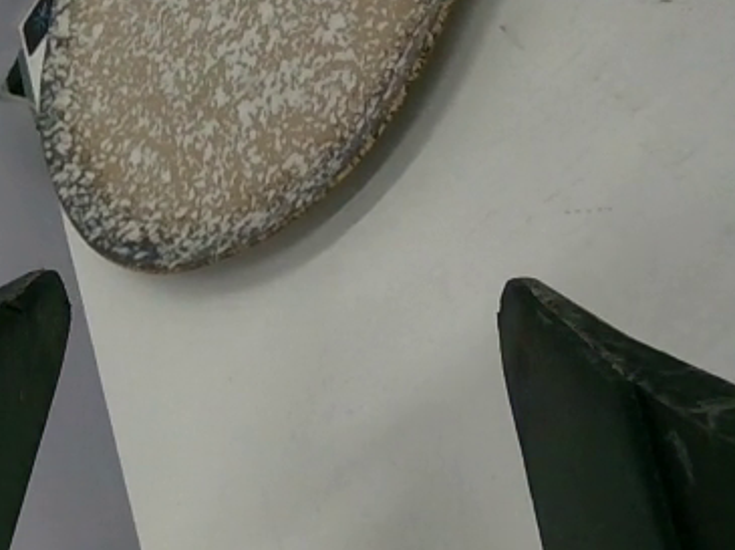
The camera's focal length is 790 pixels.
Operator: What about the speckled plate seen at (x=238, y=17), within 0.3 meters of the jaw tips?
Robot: yes
